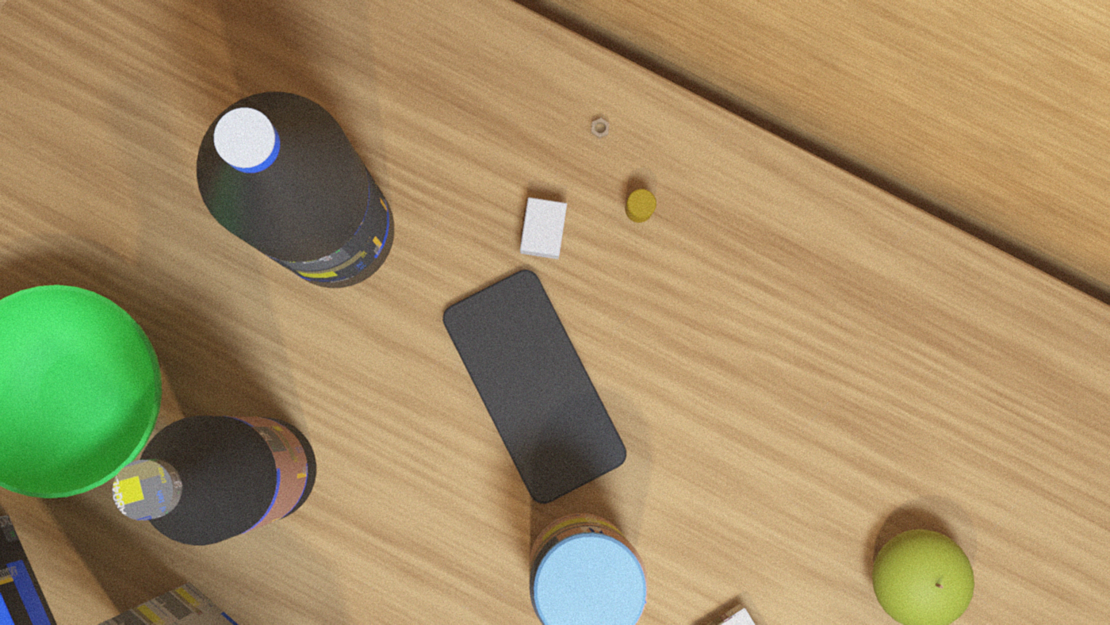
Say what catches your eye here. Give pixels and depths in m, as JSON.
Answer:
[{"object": "block", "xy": [543, 228], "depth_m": 0.950}, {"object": "cylinder", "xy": [640, 205], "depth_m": 0.948}]

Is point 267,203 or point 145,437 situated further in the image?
point 145,437

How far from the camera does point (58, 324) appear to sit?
3.096ft

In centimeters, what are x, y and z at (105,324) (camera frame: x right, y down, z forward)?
(-32.4, 0.8, 94.1)

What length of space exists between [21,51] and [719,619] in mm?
665

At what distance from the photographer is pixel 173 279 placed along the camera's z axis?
0.96 m

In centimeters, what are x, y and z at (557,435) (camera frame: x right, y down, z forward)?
(0.2, 9.0, 95.0)

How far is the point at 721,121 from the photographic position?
3.219 ft

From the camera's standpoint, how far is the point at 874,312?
3.185 feet

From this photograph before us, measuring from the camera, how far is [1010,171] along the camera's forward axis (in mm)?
877

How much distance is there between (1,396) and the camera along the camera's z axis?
938 millimetres

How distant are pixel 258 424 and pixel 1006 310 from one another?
0.55m

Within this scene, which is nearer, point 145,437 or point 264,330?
point 145,437

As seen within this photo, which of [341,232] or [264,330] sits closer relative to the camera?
[341,232]

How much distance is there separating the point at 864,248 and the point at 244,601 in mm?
524

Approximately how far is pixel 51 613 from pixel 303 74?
1.420 feet

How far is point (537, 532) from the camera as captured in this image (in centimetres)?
95.2

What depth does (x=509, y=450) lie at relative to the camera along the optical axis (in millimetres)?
949
